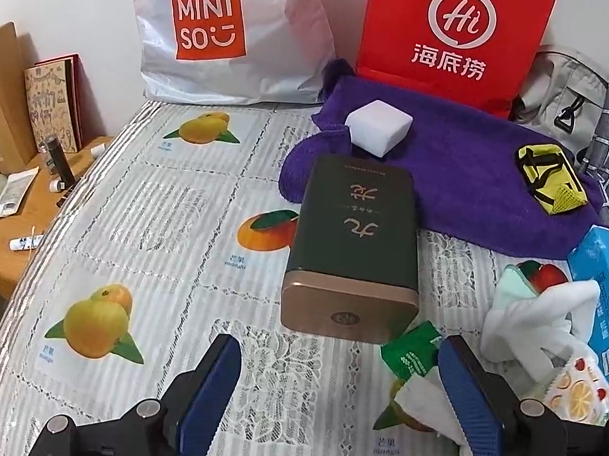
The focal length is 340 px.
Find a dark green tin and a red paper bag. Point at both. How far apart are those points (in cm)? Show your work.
Dark green tin: pixel (354, 249), depth ≈ 20.2 cm
Red paper bag: pixel (456, 6), depth ≈ 30.7 cm
Gap in the image plane ≈ 31.5 cm
Depth gap = 30.7 − 20.2 = 10.5 cm
Distance = √(gap in the image plane² + depth gap²) = √(31.5² + 10.5²) = 33.2 cm
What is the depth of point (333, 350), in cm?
22.7
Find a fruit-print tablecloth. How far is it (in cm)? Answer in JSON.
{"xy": [135, 221], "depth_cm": 26.1}
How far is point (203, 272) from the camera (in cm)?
24.6
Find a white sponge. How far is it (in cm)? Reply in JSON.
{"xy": [378, 127], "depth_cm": 32.1}
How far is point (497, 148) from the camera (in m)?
0.41
